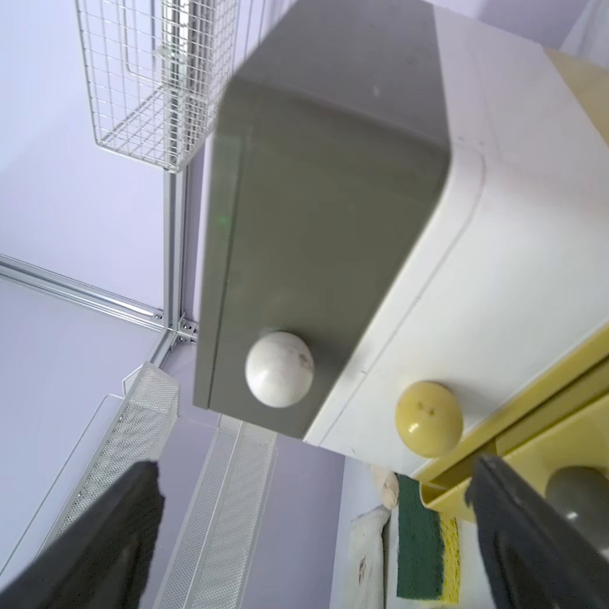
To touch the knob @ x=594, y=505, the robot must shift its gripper 11.1 cm to the right, 6.4 cm down and 3.6 cm forward.
